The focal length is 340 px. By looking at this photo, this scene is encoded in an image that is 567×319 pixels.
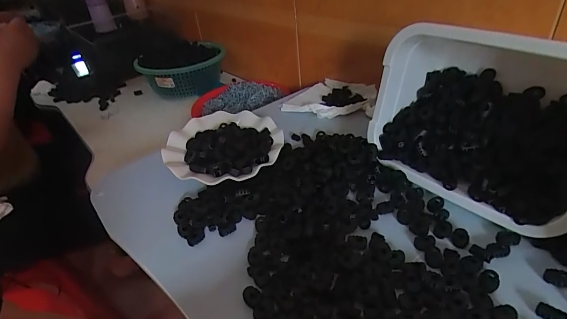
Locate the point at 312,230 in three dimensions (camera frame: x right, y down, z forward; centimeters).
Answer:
(3.3, 8.0, 38.6)

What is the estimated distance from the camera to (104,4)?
1.400 m

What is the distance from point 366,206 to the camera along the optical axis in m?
0.423

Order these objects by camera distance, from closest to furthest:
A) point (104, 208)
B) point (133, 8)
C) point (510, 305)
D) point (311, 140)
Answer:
1. point (510, 305)
2. point (104, 208)
3. point (311, 140)
4. point (133, 8)

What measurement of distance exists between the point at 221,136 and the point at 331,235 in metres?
0.224

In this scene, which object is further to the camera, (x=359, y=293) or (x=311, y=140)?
(x=311, y=140)

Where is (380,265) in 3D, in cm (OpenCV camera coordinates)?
(10.1, 11.0, 35.3)

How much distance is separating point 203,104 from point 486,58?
62.9 centimetres

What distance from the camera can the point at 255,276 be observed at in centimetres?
36.0

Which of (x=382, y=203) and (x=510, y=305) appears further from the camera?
(x=382, y=203)

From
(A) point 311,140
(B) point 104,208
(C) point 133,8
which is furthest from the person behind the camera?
(C) point 133,8

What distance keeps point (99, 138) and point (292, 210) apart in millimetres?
615

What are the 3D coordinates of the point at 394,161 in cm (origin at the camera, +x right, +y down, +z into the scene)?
(15.1, 0.3, 46.1)

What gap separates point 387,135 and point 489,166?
12.8 cm

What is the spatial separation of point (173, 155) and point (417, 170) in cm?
35.8

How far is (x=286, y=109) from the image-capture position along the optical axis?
2.117 feet

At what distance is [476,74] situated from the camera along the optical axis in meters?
0.448

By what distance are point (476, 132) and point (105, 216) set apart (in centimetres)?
49.2

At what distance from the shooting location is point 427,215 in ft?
1.321

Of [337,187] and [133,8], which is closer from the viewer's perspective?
[337,187]

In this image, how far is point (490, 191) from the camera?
388 mm

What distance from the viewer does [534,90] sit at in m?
0.412

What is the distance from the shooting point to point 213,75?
92.5 centimetres
